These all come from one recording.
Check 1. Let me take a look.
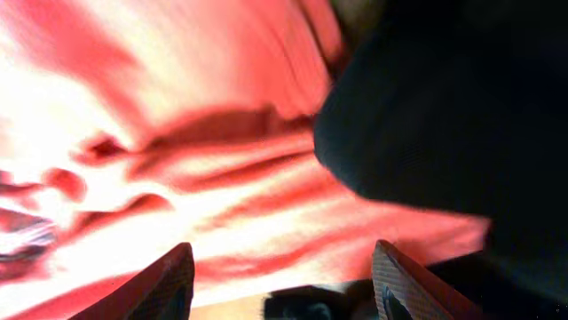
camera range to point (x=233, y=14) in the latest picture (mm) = 106
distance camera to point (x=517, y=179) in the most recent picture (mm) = 103
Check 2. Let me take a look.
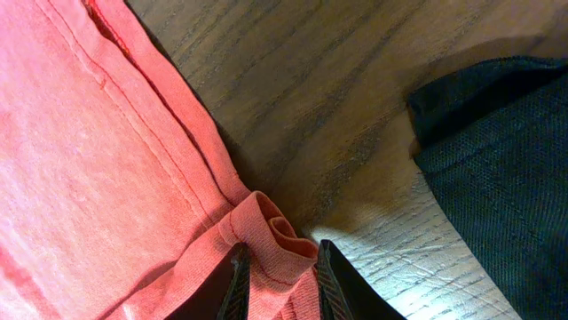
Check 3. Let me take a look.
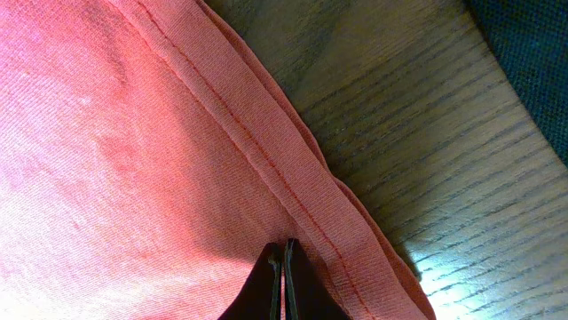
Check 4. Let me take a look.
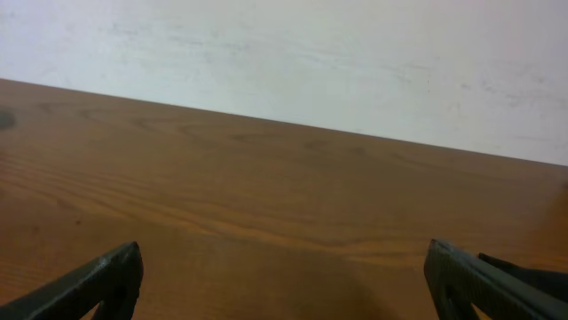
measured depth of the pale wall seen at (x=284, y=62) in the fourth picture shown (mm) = 548
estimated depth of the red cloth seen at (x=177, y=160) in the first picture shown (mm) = 157
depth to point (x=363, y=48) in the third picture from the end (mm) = 101
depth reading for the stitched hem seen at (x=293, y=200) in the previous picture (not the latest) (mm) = 86
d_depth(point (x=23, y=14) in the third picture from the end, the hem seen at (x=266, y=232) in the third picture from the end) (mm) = 31
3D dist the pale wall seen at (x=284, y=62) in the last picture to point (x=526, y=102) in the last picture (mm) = 460
